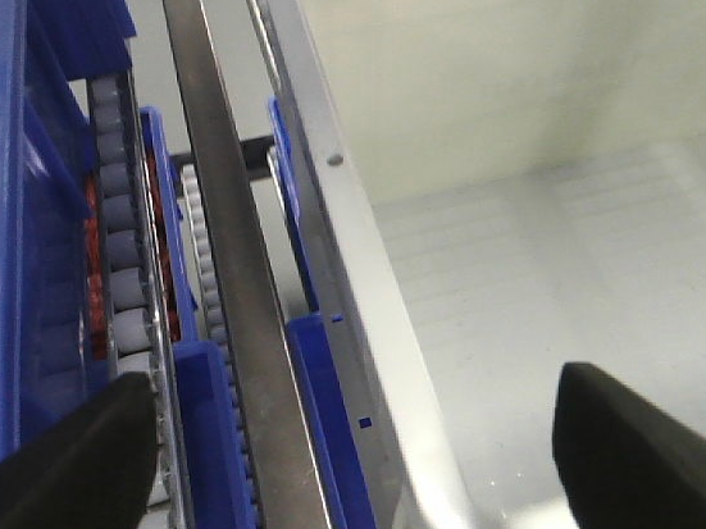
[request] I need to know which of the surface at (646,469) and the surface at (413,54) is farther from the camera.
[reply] The surface at (413,54) is deeper.
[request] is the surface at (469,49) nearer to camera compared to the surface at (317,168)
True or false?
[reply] false
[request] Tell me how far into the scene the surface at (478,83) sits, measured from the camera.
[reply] The surface at (478,83) sits about 40.7 centimeters away.
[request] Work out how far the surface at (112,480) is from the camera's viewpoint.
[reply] Looks like 10.0 centimeters.
